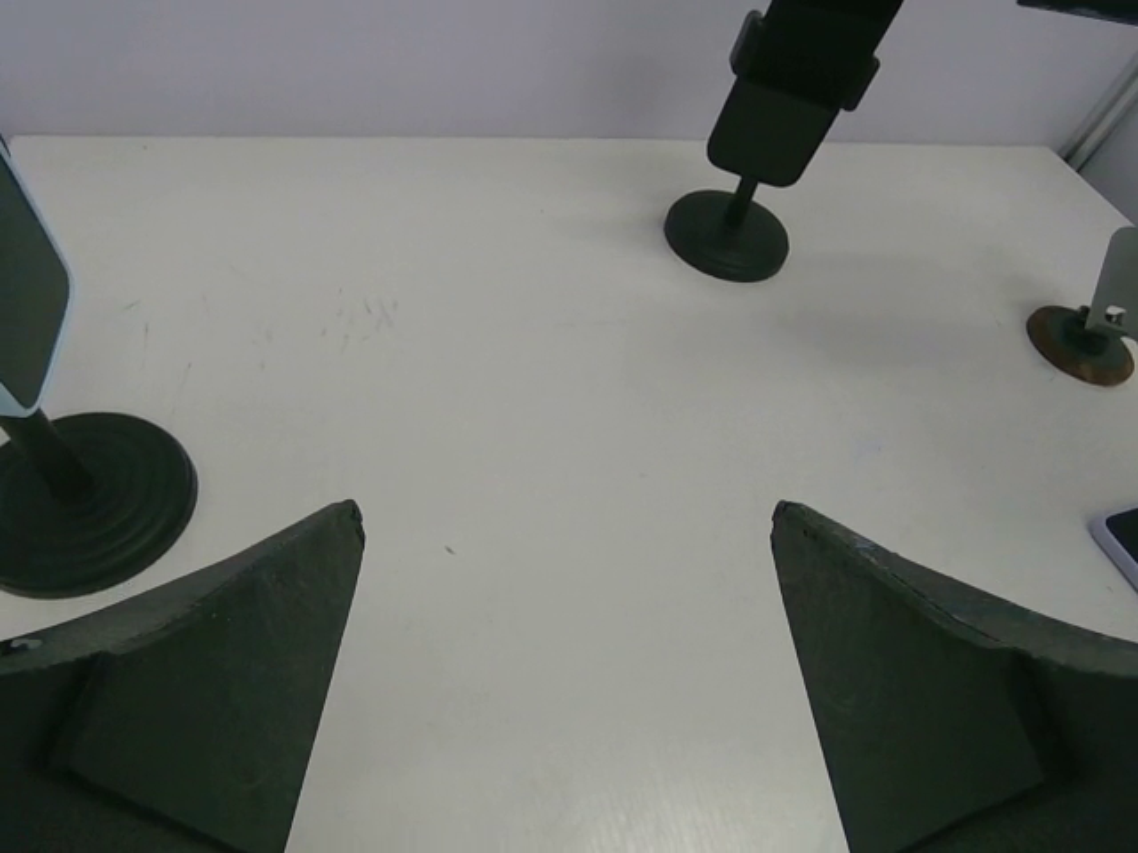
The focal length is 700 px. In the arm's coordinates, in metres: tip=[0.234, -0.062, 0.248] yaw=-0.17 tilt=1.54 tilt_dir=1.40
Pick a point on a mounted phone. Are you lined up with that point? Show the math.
Mounted phone: pixel (32, 271)
Spot straight below the gripper: (488, 771)
Offset right in the image ≈ -0.207 m
Offset up in the image ≈ 0.145 m
Image right, in the arm's axes = (cos(yaw), sin(yaw)) = (cos(-0.17), sin(-0.17)) = (0.986, -0.169)
Image up, in the arm's axes = (-sin(yaw), cos(yaw)) = (0.169, 0.986)
Move = offset right × image right + offset up × image up = -0.207 × (0.986, -0.169) + 0.145 × (0.169, 0.986) = (-0.180, 0.178) m
Goal = tip + move = (0.234, -0.062) + (-0.180, 0.178) = (0.054, 0.116) m
Length of the move = √((-0.180)² + 0.178²) = 0.253 m
Lined up (within 0.02 m)? 0.253 ≥ 0.02, so no
